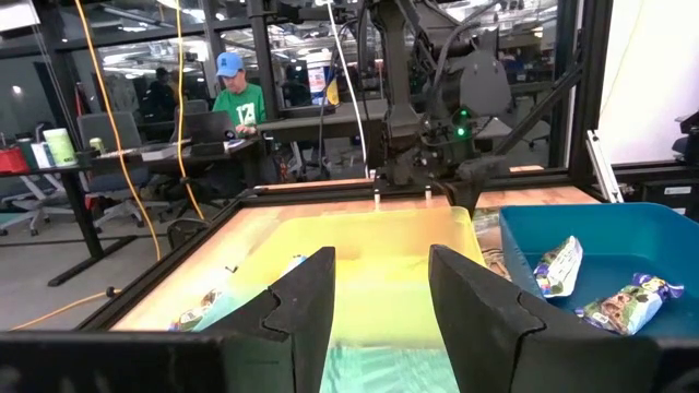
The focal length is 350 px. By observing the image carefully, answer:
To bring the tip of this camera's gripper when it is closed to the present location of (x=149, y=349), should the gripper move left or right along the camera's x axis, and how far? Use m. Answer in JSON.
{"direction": "left", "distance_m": 0.031}

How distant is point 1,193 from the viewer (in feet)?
10.062

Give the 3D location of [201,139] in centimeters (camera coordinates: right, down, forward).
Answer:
(-90.2, -36.5, 210.3)

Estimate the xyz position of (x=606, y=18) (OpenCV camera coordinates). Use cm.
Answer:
(46.0, -33.0, 63.2)

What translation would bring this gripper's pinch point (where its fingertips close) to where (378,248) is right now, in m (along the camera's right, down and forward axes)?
(0.026, 0.049, 0.391)

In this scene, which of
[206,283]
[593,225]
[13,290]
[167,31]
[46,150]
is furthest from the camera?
[167,31]

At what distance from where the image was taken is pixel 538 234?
0.456 meters

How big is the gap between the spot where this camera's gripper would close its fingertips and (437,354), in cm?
25.1

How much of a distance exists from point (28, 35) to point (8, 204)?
152.8cm

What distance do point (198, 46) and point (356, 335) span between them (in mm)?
3398

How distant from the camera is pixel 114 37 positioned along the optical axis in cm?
311.0

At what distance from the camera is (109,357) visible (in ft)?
0.116

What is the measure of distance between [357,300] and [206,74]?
10.796 feet

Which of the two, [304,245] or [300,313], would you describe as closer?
[300,313]

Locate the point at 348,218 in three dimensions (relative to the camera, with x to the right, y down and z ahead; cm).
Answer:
(-0.5, 2.6, 49.2)

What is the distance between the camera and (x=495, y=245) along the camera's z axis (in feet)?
1.676

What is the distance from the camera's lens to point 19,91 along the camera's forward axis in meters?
3.085

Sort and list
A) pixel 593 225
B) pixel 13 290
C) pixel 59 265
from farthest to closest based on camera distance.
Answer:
pixel 59 265
pixel 13 290
pixel 593 225

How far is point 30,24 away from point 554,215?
3.809 m

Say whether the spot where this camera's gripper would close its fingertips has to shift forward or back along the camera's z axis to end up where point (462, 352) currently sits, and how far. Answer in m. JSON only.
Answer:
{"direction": "back", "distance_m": 0.029}

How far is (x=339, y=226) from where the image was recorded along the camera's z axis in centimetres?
49.8

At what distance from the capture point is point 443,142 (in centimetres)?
47.7

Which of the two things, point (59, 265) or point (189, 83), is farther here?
point (189, 83)

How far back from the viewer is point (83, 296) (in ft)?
6.666

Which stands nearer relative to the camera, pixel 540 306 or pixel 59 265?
pixel 540 306

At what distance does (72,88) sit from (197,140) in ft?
6.072

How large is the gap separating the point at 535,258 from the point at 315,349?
0.454 meters
